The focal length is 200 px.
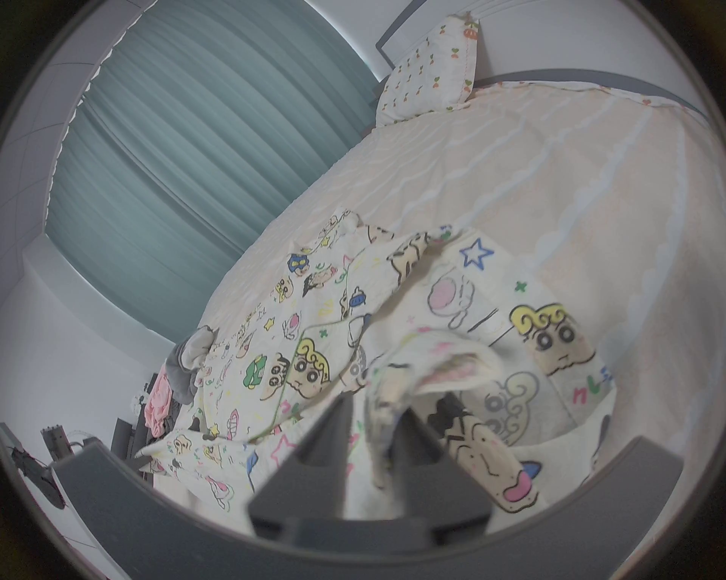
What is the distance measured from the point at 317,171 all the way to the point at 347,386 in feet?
5.03

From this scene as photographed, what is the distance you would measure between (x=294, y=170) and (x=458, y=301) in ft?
5.03

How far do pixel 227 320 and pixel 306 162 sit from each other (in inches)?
49.00

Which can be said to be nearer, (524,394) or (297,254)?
(524,394)

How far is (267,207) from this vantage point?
134.2cm

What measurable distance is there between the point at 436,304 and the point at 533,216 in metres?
0.11

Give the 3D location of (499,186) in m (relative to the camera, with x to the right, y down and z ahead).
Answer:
(0.136, -0.104, 0.157)

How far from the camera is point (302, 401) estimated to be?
0.14 metres

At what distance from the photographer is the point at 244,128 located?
0.96m

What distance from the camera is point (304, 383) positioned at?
146 millimetres

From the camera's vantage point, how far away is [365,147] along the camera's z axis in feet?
2.31

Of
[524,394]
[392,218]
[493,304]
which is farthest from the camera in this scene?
[392,218]

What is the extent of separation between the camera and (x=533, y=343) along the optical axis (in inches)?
3.22

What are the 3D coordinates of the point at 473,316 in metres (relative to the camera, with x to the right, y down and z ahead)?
(0.070, 0.016, 0.114)

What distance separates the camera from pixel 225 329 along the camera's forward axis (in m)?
0.47

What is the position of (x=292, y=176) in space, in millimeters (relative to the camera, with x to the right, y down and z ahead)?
(-519, -835, 1268)

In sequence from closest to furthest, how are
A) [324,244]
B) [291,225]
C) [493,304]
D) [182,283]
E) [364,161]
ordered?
[493,304] → [324,244] → [364,161] → [291,225] → [182,283]

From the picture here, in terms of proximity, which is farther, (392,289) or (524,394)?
(392,289)

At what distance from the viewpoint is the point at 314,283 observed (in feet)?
0.83

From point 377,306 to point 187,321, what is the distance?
2.52 metres

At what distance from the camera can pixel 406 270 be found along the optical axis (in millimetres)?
145

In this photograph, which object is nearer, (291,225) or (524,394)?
(524,394)

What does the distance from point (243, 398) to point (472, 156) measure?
44.2 centimetres
